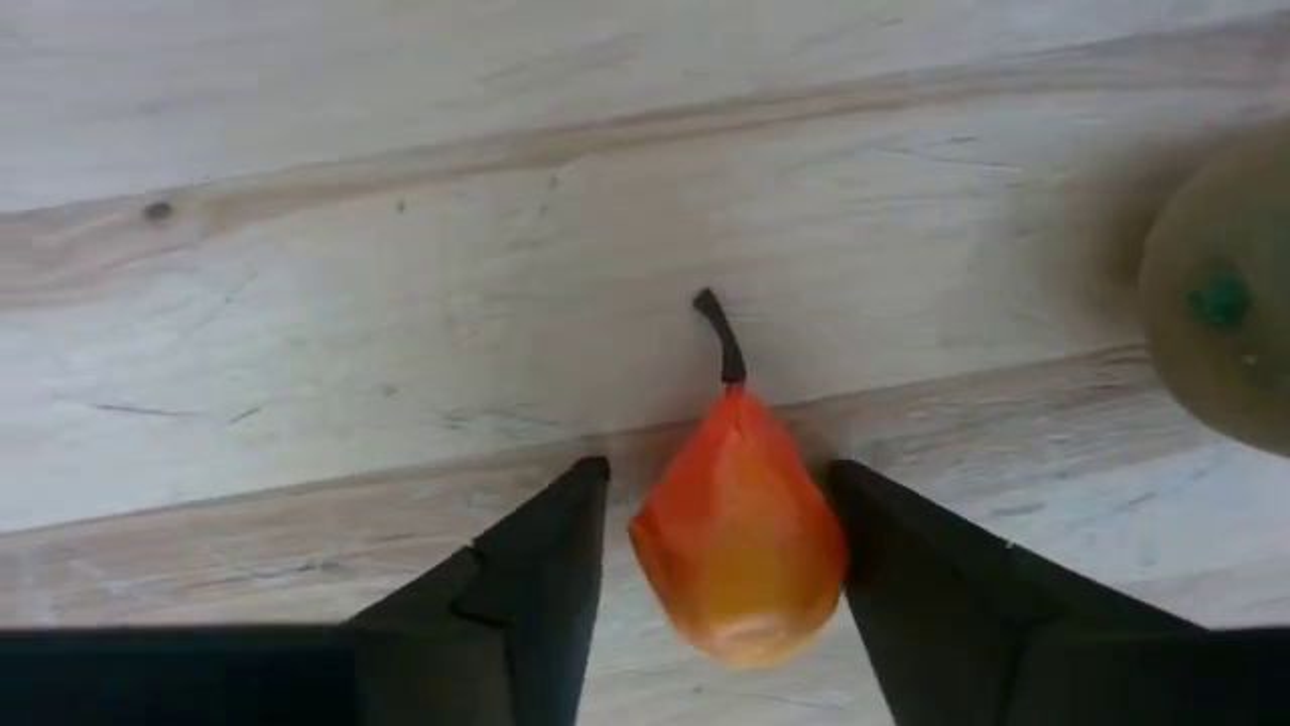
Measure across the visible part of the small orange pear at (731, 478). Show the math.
True size: about 2.5 cm
Opposite edges: (629, 535), (795, 444)
Apparent size = sqrt((795 - 629)^2 + (535 - 444)^2) = 189 px
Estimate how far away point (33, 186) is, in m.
0.08
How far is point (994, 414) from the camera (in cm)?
10.2
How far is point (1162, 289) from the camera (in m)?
0.08
